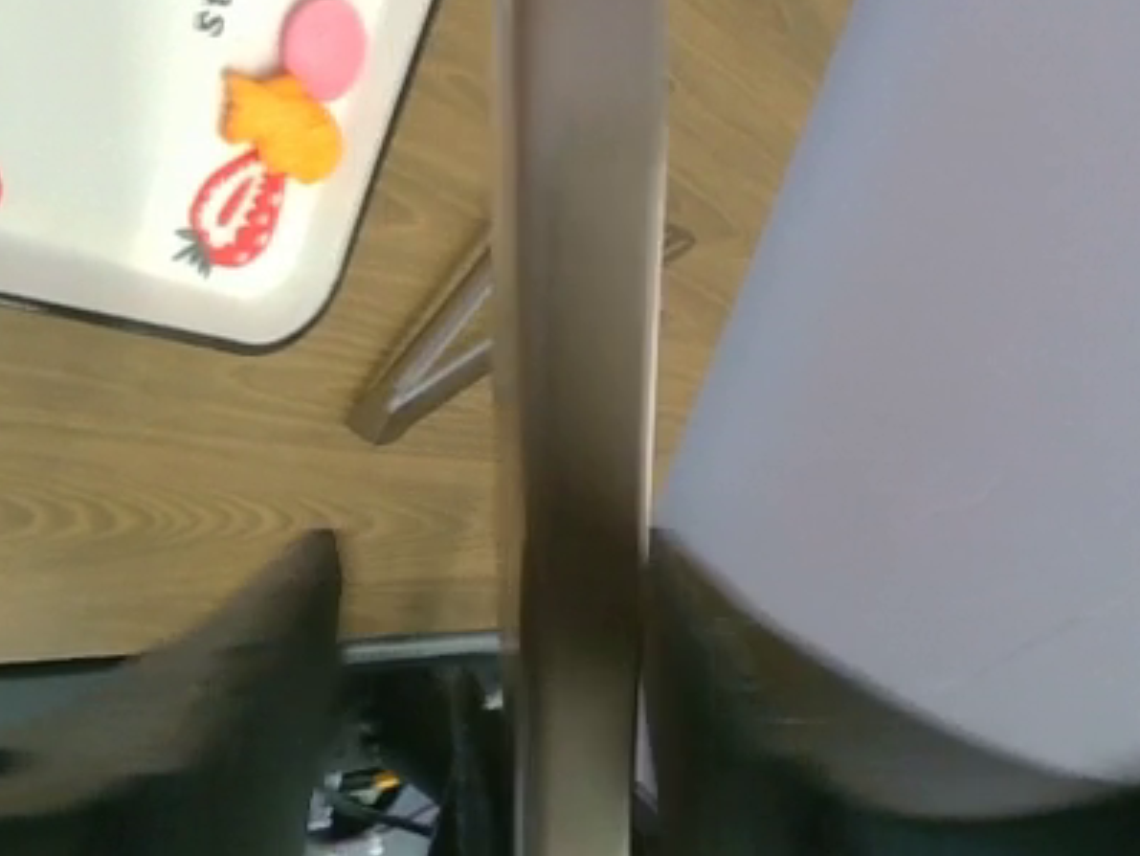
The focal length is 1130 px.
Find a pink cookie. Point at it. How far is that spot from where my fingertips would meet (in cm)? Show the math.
Where the fingertips would meet: at (481, 544), depth ≈ 14.9 cm
Pink cookie: at (323, 35), depth ≈ 48.4 cm
Ahead = object depth − fingertip depth = 48.4 − 14.9 = 33.5 cm
Right of the fingertips ≈ -7.3 cm
Down from the fingertips ≈ -18.0 cm
Total distance = √(ahead² + right² + down²) = √(33.5² + (-7.3)² + (-18.0)²) = 38.7 cm
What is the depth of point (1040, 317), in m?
0.81
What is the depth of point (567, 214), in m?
0.10
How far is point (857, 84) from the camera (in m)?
0.90
